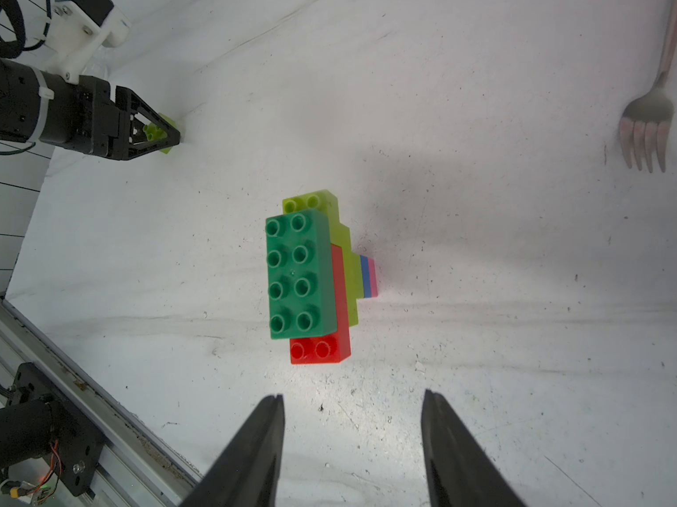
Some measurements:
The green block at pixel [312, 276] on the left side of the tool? Yes.
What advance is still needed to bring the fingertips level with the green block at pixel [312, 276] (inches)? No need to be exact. 3 inches.
